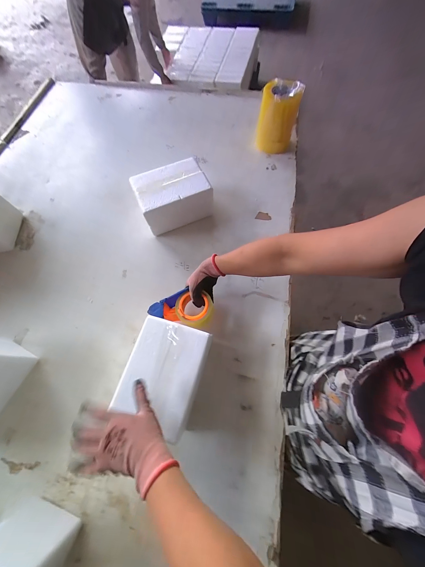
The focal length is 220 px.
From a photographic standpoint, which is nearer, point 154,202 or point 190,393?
point 190,393

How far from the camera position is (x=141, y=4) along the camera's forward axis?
1.386 meters

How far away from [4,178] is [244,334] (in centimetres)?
106.7

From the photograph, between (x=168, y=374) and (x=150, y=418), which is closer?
(x=150, y=418)

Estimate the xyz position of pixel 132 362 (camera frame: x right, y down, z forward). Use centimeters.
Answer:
(-16.7, 16.6, 45.2)

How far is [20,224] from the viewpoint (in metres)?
0.705

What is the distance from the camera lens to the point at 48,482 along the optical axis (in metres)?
0.479

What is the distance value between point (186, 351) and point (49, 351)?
16.20 inches

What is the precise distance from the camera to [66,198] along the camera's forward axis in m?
0.790

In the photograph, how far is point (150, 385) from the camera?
43.4 centimetres

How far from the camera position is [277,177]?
2.760 ft

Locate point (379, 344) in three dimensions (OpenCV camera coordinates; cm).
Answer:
(19.4, 7.0, 25.0)

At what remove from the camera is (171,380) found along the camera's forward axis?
1.457 ft

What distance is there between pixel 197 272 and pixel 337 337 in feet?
1.031

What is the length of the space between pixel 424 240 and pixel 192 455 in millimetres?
566

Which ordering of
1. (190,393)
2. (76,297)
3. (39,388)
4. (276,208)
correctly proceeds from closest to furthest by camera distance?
(190,393) < (39,388) < (76,297) < (276,208)

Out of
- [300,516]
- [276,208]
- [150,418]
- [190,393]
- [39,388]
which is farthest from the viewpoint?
[300,516]

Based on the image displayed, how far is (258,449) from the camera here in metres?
0.494

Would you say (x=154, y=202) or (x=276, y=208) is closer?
(x=154, y=202)

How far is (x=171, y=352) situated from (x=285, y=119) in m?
0.905

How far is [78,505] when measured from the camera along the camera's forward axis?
1.513ft

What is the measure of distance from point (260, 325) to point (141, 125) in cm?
107.6

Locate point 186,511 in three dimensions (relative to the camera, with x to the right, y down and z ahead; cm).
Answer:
(-3.1, 26.4, 25.0)
